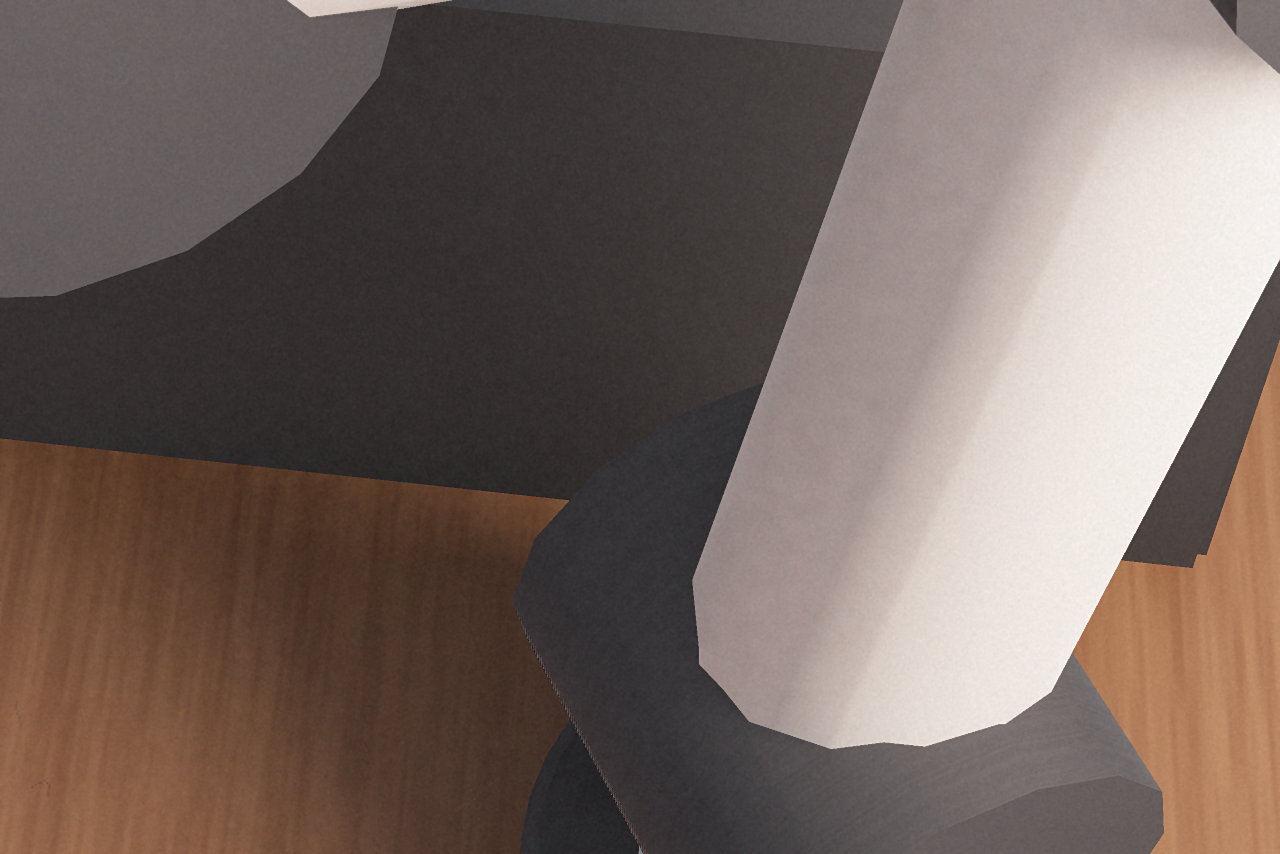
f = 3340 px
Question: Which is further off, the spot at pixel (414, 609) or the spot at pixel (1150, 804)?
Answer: spot at pixel (414, 609)

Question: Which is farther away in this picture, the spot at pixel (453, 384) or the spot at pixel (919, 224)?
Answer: spot at pixel (453, 384)

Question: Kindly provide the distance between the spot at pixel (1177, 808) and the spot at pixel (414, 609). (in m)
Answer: 0.195

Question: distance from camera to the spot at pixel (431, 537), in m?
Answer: 0.849

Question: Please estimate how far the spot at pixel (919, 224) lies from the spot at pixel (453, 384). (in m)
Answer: 0.280

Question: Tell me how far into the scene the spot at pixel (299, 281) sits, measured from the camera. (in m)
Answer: 0.792

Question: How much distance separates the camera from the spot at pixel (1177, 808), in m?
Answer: 0.814

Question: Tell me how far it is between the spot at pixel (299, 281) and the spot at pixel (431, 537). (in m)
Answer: 0.089

